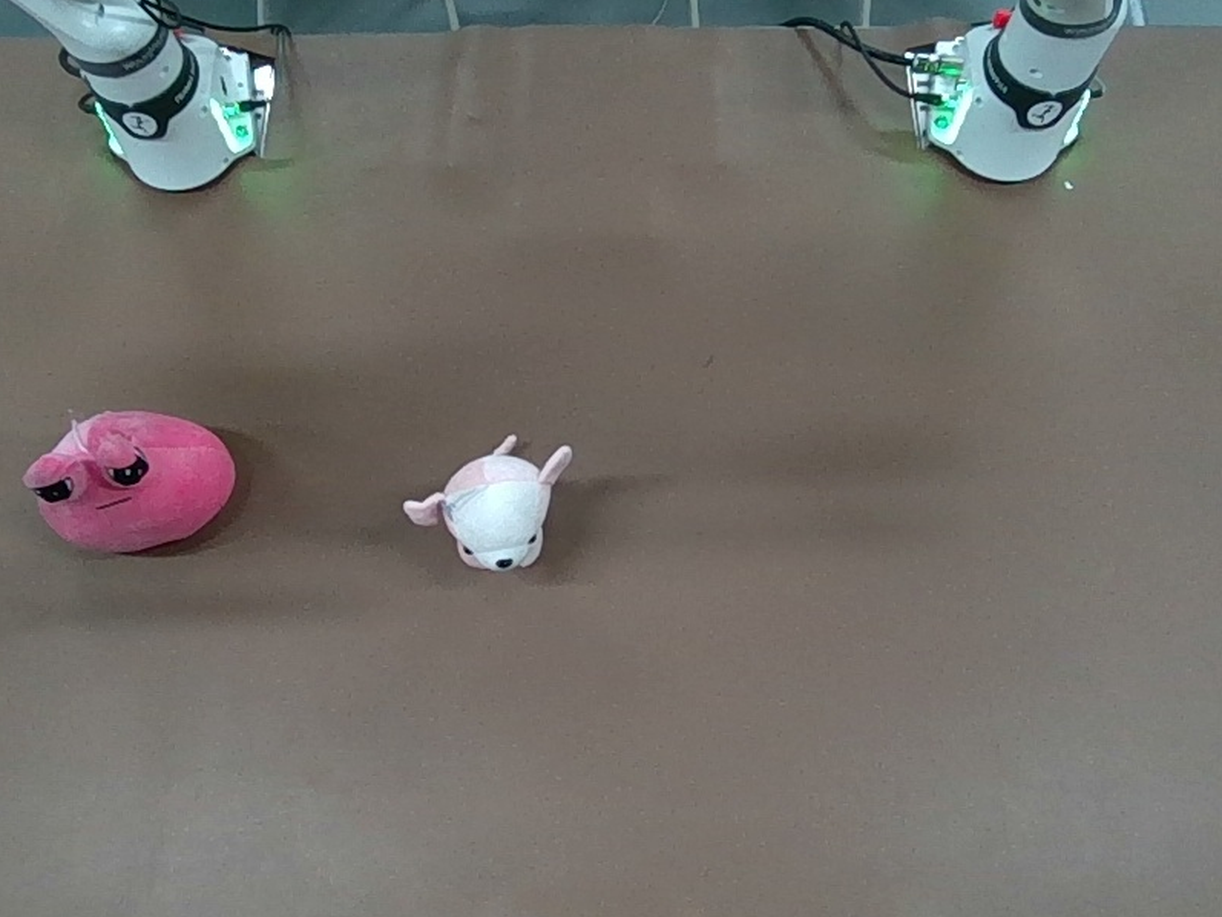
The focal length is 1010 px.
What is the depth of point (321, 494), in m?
1.151
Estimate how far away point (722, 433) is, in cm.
116.3
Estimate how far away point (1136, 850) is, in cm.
99.4
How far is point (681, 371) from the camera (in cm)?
119.3
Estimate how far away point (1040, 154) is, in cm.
124.6
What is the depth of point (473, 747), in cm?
104.4
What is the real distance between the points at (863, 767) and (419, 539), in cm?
53.1
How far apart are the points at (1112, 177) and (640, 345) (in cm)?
64.5
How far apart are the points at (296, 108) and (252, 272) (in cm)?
25.3
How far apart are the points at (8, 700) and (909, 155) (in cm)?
123.9
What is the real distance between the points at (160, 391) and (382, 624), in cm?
40.0
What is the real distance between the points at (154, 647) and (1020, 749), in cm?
91.4
